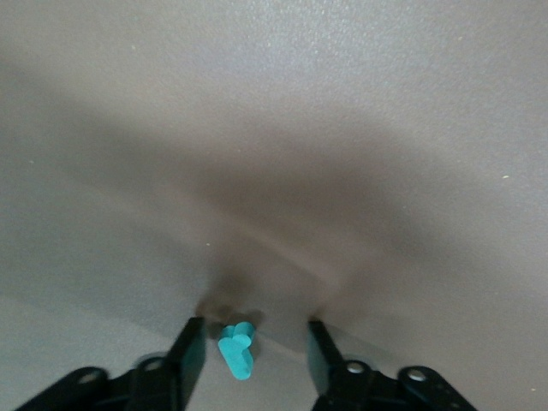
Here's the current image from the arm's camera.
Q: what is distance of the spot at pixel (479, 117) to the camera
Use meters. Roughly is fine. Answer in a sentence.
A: From the lens, the spot at pixel (479, 117) is about 0.12 m away.
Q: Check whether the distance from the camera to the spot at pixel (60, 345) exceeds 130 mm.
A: yes
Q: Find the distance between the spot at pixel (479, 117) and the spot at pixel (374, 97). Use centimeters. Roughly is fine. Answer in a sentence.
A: The segment joining the spot at pixel (479, 117) and the spot at pixel (374, 97) has a length of 4 cm.
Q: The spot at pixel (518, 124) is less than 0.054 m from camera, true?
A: no
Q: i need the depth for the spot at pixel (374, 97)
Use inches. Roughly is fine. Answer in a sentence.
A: From the lens, the spot at pixel (374, 97) is about 5 in away.
